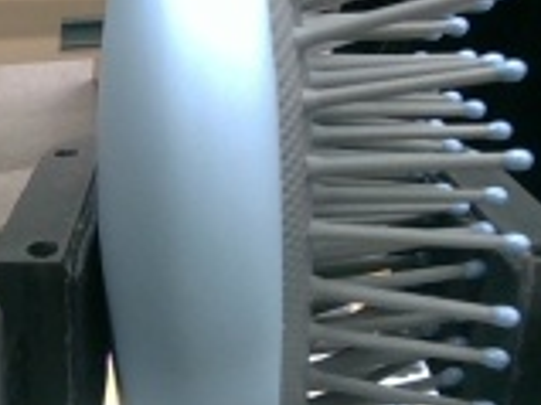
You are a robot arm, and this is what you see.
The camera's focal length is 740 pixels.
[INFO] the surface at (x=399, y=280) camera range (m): 0.088
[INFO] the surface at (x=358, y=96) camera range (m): 0.091
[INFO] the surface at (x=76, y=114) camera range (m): 1.881
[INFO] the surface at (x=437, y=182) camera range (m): 0.091
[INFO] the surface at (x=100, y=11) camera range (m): 1.392
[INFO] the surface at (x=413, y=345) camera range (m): 0.084
